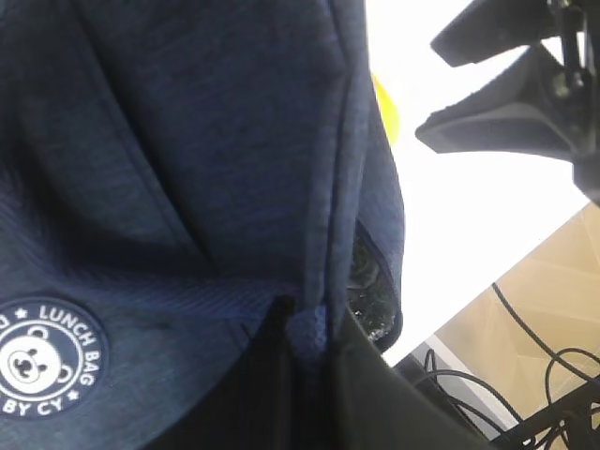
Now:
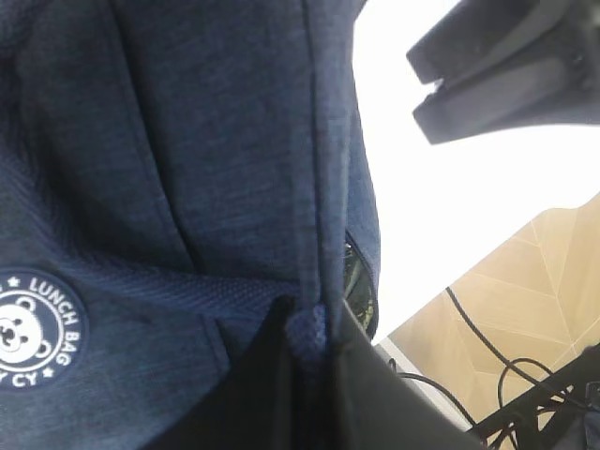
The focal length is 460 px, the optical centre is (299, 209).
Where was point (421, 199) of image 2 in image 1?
[459, 190]
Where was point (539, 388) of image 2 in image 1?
[591, 385]
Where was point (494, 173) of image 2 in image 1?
[541, 158]
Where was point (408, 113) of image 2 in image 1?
[442, 96]
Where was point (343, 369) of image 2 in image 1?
on the gripper
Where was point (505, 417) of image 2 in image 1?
[555, 415]
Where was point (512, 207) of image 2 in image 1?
[562, 194]
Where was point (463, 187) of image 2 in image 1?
[506, 174]
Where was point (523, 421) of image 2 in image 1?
[575, 420]
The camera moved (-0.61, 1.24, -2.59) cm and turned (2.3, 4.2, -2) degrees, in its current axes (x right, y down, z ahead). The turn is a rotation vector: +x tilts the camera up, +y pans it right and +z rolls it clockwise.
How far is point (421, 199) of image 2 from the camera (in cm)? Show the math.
Same point in image 1: (459, 190)
Lens distortion: small
Corrected for the turn = (459, 190) rotated by (-2.3, -4.2, 2) degrees = (422, 214)
Disparity in y = 214 − 199 = 15 px
Pixels from centre = 214 − 209 = 5 px
Depth = (focal length × move down − pixels from centre × move ahead) ÷ disparity = (460 × 1.24 − 5 × (-2.59)) ÷ 15 = (570.4 − (-12.95)) ÷ 15 = 583.35 ÷ 15 = 38.9 cm
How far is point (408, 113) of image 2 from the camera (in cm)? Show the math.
Same point in image 1: (442, 96)
Lens distortion: small
Corrected for the turn = (442, 96) rotated by (-2.3, -4.2, 2) degrees = (408, 122)
Disparity in y = 122 − 113 = 9 px, too small to triangulate
Estimated depth ≈ 37.2 cm
